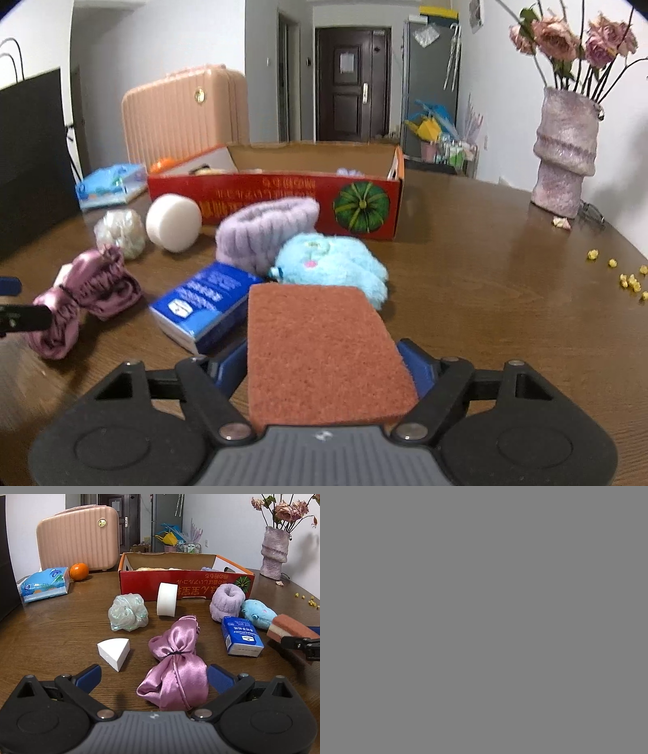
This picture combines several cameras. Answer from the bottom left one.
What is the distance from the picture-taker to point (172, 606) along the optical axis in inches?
10.74

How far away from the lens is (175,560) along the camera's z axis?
20.72 inches

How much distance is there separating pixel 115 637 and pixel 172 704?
14.9 centimetres

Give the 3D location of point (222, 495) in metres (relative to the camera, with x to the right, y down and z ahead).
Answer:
(0.634, -1.275, 1.211)

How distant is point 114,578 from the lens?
0.480 meters

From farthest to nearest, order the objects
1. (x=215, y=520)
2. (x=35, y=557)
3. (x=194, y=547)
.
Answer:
1. (x=35, y=557)
2. (x=194, y=547)
3. (x=215, y=520)

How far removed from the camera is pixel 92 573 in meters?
0.536

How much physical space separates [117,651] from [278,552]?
2.421ft

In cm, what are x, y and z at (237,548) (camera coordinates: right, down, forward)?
(66.1, -63.4, 120.7)

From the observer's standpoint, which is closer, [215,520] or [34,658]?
[34,658]

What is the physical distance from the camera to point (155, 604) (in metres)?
0.345

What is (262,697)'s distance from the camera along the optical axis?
0.065 m

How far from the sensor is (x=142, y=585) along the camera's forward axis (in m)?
0.329

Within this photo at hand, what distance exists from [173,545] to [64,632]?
8.434ft

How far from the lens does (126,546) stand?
14.183 feet

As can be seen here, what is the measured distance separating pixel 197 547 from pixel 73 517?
5.963ft

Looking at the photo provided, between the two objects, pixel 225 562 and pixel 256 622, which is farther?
pixel 225 562

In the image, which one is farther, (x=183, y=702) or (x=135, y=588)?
(x=135, y=588)

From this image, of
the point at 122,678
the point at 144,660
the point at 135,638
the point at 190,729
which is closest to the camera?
the point at 190,729

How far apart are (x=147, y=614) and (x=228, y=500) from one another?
5.177 ft

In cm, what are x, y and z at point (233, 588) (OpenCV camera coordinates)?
(14.9, -7.3, 31.4)

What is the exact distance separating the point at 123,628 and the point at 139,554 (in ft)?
1.063

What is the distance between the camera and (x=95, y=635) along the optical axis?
0.830 ft
